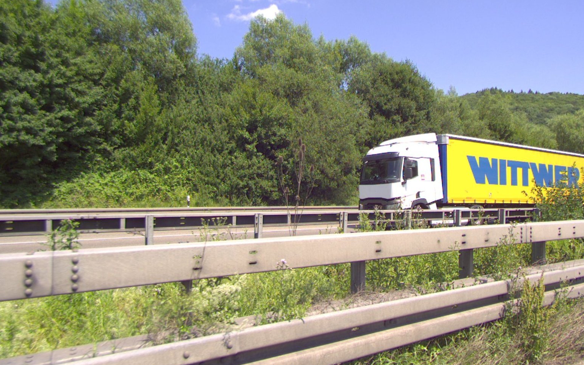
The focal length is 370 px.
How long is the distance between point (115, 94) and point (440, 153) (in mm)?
19164

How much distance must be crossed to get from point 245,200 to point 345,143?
27.7 feet

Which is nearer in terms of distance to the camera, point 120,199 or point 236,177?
point 120,199

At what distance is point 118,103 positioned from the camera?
78.1ft

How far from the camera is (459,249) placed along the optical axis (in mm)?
3466

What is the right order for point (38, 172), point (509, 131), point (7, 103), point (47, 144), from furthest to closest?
1. point (509, 131)
2. point (38, 172)
3. point (47, 144)
4. point (7, 103)

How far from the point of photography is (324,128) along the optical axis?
28122mm

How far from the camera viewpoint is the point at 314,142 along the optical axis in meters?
26.8

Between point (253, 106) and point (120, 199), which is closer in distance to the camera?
point (120, 199)

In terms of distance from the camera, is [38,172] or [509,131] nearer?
[38,172]

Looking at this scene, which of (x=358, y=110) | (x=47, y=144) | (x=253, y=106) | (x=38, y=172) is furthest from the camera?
(x=358, y=110)

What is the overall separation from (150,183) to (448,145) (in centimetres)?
1664

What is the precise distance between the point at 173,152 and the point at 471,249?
77.2 feet

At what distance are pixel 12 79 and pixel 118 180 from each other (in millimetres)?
6969

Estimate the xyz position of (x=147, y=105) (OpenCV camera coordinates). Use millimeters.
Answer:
(-8734, -4460, 22681)

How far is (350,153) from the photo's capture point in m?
27.2

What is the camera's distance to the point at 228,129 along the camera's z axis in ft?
84.5

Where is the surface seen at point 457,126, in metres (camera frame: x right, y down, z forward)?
(18.49, -6.06, 41.74)

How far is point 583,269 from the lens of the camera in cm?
396

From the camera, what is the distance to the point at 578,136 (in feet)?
175

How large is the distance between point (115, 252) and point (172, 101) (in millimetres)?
20830

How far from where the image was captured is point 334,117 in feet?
90.1

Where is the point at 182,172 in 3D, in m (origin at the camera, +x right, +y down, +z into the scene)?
(-7.11, -0.66, 24.33)
